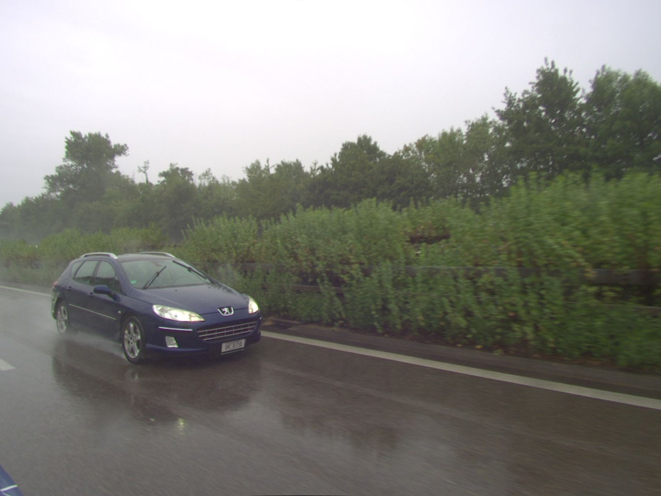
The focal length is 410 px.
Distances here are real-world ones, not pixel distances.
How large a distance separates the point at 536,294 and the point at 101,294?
6.67 meters

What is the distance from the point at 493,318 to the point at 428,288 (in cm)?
207

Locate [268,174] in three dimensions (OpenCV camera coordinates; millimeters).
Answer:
(-6621, -7555, 43315)

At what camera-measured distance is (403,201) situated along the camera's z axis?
101 feet

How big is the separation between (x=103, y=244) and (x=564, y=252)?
15.7m

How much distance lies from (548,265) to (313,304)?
3.98 meters

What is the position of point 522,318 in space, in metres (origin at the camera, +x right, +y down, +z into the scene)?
(2.58, 0.92, 5.76)

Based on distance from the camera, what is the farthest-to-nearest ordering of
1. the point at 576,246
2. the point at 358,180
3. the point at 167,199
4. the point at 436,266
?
the point at 167,199
the point at 358,180
the point at 436,266
the point at 576,246

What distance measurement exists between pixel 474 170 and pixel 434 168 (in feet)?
9.17

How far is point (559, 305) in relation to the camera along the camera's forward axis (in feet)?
17.8

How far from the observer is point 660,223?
5.09 m

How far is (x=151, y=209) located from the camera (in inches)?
2254

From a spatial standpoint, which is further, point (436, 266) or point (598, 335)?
point (436, 266)

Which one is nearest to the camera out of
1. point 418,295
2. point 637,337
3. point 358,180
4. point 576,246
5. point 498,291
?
point 637,337

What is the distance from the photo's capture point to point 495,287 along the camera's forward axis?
19.3 feet

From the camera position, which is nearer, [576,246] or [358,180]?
[576,246]

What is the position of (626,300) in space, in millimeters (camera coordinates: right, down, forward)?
(3535, 613, 5213)

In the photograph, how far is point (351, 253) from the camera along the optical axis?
314 inches

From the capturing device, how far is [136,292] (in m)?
6.82

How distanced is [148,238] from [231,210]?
32160 mm

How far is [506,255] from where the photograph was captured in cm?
593

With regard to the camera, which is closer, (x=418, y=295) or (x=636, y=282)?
(x=636, y=282)

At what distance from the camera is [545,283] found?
5441 mm
